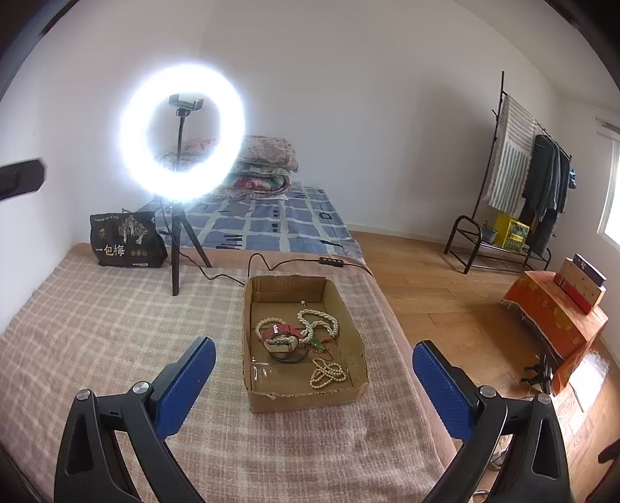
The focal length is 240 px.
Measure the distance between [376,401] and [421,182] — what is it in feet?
5.94

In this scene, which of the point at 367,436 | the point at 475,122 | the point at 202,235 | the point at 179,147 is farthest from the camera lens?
the point at 475,122

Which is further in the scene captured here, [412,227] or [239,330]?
[412,227]

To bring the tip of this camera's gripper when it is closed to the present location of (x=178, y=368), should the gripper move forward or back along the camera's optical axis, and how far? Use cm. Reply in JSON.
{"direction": "back", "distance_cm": 5.2}

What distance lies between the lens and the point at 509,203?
4.556ft

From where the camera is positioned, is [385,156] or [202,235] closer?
[202,235]

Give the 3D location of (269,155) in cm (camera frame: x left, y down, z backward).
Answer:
(20.1, -54.2, -103.3)

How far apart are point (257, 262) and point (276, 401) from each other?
41.8cm

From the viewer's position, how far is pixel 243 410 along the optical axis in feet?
0.93

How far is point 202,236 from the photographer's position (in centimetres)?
74.4

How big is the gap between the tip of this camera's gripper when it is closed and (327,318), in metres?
0.33

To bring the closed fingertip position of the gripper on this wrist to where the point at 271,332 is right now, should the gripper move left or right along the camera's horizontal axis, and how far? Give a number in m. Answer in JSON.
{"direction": "left", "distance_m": 0.064}

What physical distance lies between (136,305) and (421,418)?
1.882ft

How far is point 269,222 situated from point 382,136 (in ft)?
3.82

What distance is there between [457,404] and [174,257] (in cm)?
53.8

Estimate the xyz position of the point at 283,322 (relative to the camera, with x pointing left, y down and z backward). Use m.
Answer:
(0.053, 0.099, -0.435)

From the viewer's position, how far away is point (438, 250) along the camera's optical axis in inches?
71.38

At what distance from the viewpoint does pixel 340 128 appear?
1.44 metres

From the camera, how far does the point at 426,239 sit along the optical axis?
6.468 ft

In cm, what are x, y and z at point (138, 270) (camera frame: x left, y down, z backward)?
(45.1, 0.4, -50.4)

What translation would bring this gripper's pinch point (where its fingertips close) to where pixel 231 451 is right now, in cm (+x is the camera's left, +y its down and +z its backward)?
(10.4, 19.6, -9.6)

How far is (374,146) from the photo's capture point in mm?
1525

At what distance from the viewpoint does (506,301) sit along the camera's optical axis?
117.2 cm

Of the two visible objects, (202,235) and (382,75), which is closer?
(202,235)

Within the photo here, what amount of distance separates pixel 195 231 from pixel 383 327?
69.3cm

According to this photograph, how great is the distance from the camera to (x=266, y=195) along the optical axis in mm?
1187

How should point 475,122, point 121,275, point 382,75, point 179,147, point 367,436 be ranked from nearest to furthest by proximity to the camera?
point 367,436
point 179,147
point 121,275
point 382,75
point 475,122
